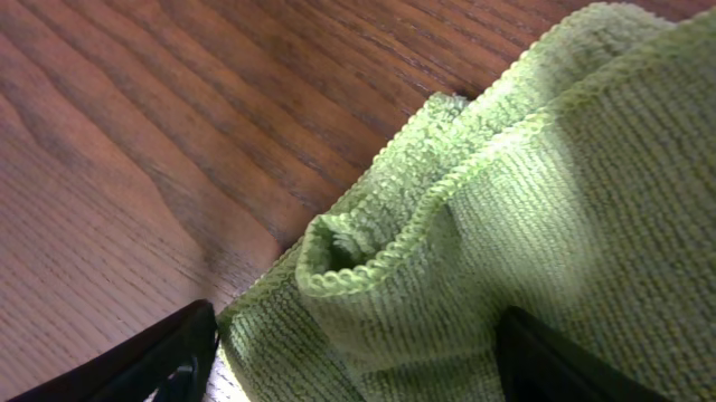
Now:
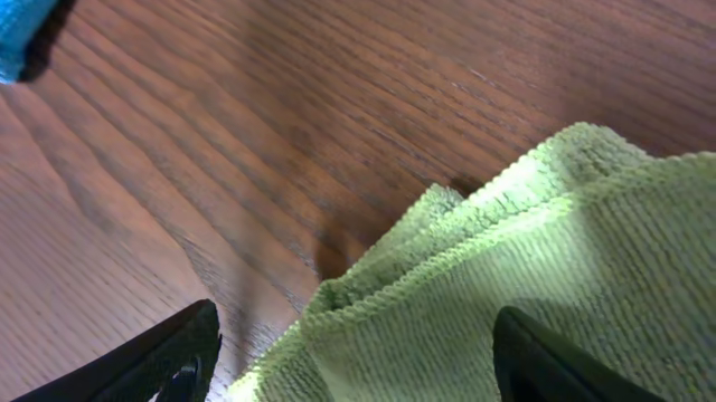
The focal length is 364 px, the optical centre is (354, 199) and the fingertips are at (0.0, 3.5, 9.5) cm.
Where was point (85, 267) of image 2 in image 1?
[44, 203]
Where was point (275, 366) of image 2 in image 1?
[255, 300]
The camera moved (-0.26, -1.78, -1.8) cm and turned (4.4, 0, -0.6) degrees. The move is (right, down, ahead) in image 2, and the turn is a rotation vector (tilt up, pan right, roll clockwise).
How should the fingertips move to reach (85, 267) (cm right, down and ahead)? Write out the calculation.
In image 1: (44, 203)
Lens distortion: small
With the camera's turn undone = (44, 203) rotated by (-4.4, 0, 0.6) degrees = (43, 228)
Disparity in x = 43 − 85 = -42 px
Pixels from centre = 43 − 354 = -311 px
Depth = (focal length × move right − pixels from centre × move ahead) / disparity = (364 × (-0.26) − (-311) × (-1.8)) / (-42) = (-94.64 − 559.8) / (-42) = -654.44 / (-42) = 15.6 cm
Right of the camera ≈ -11.7 cm
Down from the camera ≈ 3.0 cm
Offset = (right, down, depth) − fingertips = (-11.7, 3.0, 15.6) − (0.0, 3.5, 9.5) = (-11.7, -0.5, 6.1) cm
Between the fingers? no
